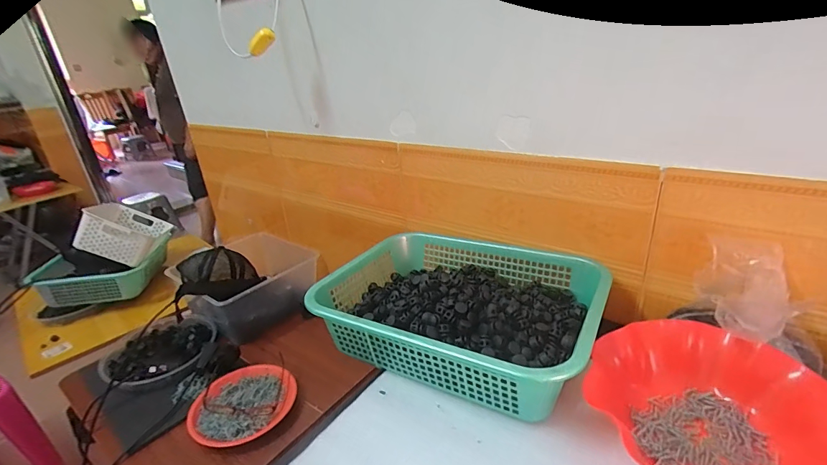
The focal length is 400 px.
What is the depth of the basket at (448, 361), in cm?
61.2
